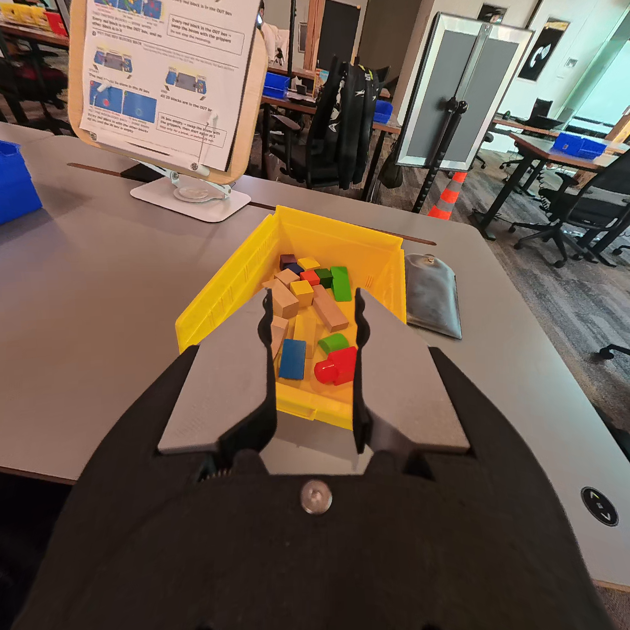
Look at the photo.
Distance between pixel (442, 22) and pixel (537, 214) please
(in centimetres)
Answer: About 376 cm
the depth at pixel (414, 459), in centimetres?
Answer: About 6 cm
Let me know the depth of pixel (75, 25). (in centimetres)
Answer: About 44 cm
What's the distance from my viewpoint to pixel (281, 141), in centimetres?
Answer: About 270 cm
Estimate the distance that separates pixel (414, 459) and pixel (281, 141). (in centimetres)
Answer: About 321 cm
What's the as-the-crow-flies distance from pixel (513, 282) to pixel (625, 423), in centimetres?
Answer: About 111 cm
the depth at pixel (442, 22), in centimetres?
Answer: About 61 cm
